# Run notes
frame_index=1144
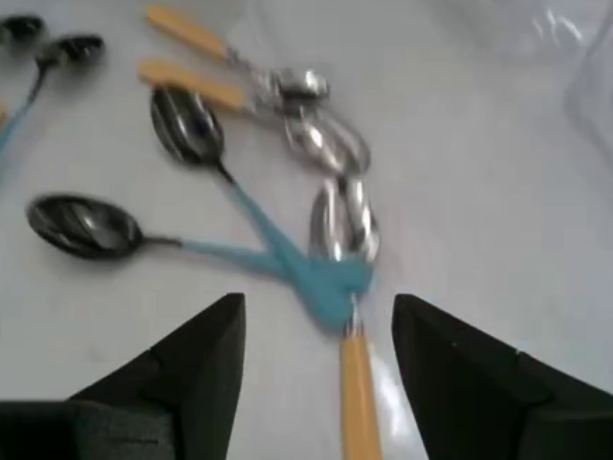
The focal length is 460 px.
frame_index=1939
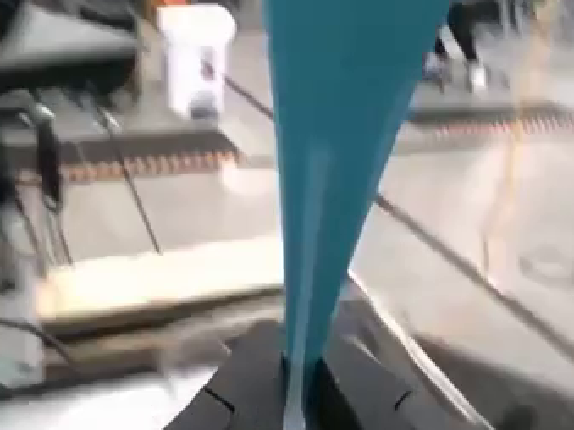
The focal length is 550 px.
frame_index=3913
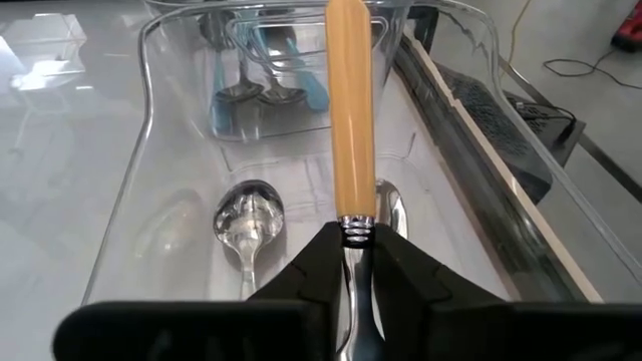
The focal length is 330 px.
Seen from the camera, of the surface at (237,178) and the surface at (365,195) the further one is the surface at (237,178).
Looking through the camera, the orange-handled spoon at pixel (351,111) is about 111 mm away.
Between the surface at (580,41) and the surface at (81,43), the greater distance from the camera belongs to the surface at (580,41).
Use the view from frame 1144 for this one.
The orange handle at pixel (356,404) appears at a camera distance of 230 mm.
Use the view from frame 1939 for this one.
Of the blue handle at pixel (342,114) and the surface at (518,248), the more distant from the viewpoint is the surface at (518,248).
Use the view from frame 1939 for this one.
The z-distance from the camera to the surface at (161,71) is 3615 mm.
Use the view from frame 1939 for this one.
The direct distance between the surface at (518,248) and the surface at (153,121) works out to 2204 mm.
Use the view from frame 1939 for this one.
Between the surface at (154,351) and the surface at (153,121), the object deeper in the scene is the surface at (153,121).
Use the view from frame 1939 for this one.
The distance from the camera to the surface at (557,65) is 5162 mm.
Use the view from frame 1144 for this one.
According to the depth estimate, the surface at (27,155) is 306 mm from the camera.
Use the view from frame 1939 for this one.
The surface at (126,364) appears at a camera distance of 426 mm.
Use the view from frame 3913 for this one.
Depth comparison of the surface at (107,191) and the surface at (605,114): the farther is the surface at (605,114).
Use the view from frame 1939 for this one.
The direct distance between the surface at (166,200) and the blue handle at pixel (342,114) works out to 2515 mm.
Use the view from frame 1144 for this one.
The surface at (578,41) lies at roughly 385 mm from the camera.
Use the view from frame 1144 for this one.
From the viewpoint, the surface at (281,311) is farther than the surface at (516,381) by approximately 193 mm.
